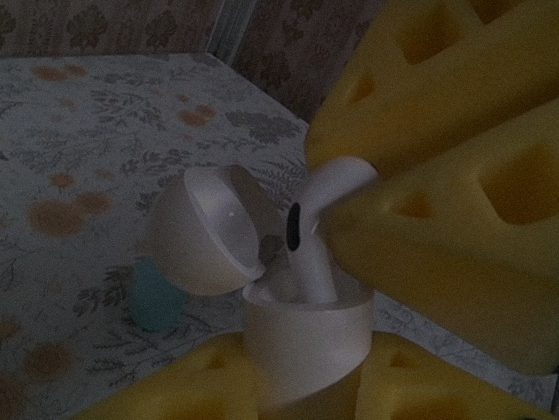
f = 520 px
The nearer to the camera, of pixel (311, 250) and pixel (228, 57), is pixel (311, 250).
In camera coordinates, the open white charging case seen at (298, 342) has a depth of 7.6 centimeters.
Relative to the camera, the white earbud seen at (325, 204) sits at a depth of 8.3 centimeters.
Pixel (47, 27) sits 68.1 centimeters from the camera.
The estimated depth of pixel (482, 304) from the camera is 7.0 centimeters.
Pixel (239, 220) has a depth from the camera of 8.8 centimeters.
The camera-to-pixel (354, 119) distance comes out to 8.4 centimeters.
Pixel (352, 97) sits 8.7 centimeters from the camera.
